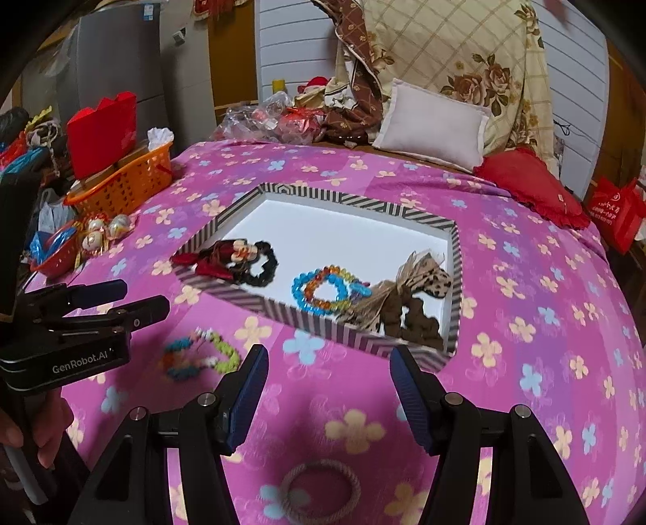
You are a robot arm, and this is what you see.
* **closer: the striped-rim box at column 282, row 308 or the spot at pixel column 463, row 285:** The striped-rim box at column 282, row 308.
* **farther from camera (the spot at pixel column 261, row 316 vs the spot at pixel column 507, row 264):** The spot at pixel column 507, row 264.
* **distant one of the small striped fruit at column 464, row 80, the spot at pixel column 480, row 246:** Not found.
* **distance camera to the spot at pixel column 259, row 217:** 38.6cm.
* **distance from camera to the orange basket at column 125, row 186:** 40.6cm.
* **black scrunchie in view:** Yes.
